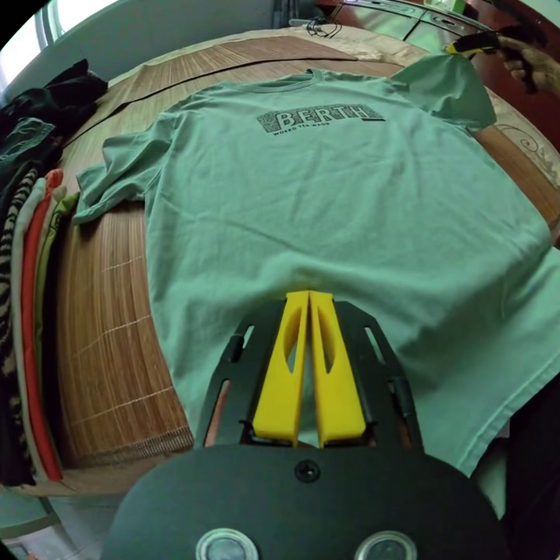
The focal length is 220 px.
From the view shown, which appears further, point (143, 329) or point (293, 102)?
point (293, 102)

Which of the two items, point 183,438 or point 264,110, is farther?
point 264,110

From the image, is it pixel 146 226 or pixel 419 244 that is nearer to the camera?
pixel 419 244

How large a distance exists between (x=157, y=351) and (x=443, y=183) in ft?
1.26

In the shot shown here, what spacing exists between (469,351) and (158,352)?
0.961 ft

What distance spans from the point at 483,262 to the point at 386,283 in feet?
0.44

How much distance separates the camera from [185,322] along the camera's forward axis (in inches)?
6.70

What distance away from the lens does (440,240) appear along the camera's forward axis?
0.19 m

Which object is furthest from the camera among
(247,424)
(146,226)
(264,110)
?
(264,110)

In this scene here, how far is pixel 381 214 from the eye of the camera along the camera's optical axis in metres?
0.21

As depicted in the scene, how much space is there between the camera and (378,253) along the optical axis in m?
0.19

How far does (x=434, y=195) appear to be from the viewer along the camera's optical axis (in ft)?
0.72

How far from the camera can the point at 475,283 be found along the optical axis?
0.17 meters

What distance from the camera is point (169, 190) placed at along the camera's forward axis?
240mm

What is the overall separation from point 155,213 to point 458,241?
1.105ft

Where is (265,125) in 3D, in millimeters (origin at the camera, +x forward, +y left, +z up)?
(296, 29, 238)

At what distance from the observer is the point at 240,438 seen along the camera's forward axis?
0.178 ft

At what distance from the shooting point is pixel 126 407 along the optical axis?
0.480 feet

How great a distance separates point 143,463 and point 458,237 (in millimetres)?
393

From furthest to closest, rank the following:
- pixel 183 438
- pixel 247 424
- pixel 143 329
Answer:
pixel 143 329
pixel 183 438
pixel 247 424

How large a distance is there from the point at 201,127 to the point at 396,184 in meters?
0.31

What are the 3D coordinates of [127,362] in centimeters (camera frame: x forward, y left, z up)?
(16.4, 13.9, -6.9)

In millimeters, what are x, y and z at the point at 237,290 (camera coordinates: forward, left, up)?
(182, 36, -9)
